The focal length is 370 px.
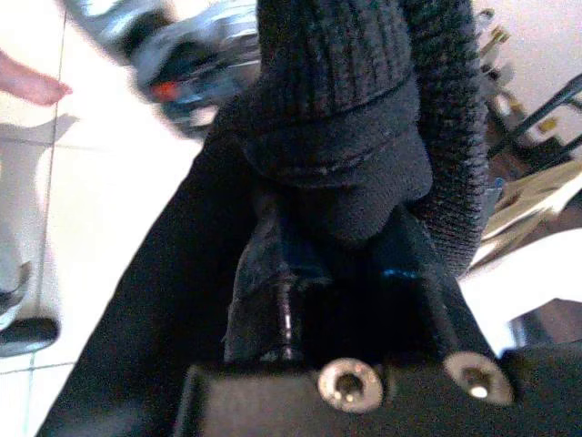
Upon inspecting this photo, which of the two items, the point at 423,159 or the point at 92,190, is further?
the point at 92,190

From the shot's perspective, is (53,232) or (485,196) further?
(53,232)

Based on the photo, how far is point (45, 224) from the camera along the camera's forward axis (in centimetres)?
73.6

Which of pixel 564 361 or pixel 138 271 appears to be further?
pixel 138 271

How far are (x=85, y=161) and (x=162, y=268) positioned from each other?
0.879 metres

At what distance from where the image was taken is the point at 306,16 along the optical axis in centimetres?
5.4

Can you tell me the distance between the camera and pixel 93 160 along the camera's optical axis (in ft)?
2.781

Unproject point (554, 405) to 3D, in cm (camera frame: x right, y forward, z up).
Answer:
(3.9, 5.2, -2.8)

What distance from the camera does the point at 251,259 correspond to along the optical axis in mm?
71

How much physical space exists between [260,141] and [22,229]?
835 mm

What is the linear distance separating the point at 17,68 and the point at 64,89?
0.285ft

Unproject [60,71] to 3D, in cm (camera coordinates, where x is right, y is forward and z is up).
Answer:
(-59.4, 92.2, 36.5)

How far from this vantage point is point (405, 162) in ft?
0.200

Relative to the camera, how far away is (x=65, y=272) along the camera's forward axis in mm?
708

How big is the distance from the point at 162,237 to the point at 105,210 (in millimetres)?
802

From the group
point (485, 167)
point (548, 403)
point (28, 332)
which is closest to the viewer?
point (548, 403)

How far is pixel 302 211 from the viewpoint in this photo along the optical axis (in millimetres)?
67

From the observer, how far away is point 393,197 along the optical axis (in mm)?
63

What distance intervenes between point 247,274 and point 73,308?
75.7 centimetres

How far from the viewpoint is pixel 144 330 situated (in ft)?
0.293

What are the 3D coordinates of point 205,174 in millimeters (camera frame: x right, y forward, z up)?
(-23, 96, 10)

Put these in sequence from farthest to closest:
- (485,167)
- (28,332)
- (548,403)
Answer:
(28,332), (485,167), (548,403)

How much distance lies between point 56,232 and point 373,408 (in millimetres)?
841
